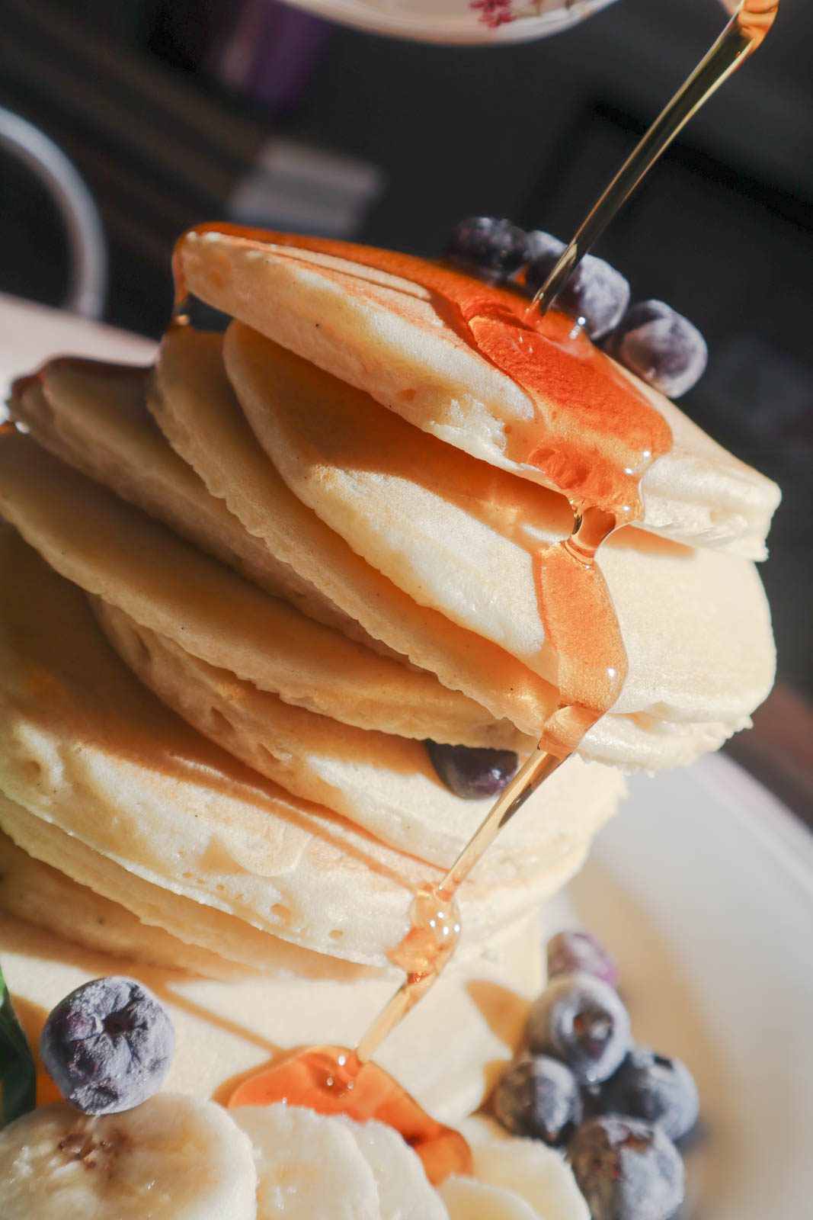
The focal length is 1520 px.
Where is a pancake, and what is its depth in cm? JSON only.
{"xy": [449, 372], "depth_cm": 17.4}
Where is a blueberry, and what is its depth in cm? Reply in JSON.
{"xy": [107, 1046], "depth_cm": 17.9}
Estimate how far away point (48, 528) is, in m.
0.199
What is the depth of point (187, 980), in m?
0.210
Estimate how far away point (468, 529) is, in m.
0.181
